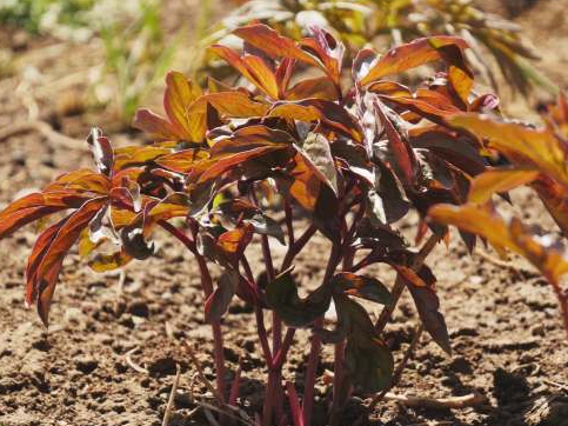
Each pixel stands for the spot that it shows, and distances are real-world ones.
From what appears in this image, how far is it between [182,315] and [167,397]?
418 millimetres

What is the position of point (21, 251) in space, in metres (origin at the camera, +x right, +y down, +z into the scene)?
(-0.77, 0.11, 3.12)

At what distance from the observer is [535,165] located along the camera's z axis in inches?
63.7

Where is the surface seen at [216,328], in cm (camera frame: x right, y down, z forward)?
(-13, 23, 209)

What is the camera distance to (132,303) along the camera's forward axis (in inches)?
109

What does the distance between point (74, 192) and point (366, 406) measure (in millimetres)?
791

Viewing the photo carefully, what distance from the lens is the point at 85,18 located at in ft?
16.5

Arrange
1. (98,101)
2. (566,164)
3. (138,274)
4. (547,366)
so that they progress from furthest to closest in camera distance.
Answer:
(98,101) → (138,274) → (547,366) → (566,164)

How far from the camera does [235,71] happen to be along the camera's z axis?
9.59 feet

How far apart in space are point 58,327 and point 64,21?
109 inches

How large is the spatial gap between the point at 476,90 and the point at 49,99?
2.55m

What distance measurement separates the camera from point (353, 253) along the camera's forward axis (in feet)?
6.62

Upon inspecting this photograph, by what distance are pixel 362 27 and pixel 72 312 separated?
1.12 meters

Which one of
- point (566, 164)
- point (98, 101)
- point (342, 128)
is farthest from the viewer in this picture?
point (98, 101)

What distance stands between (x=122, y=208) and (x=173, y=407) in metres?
0.58

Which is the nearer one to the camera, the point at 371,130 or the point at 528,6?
the point at 371,130

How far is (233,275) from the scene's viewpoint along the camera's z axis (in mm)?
1809

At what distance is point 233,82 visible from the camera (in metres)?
2.82

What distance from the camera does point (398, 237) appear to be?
193 centimetres

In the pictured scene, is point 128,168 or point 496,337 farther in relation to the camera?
point 496,337

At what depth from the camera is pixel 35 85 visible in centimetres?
448

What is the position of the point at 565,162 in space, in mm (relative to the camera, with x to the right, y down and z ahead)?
(416, -74, 1573)

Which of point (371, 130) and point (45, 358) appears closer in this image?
point (371, 130)
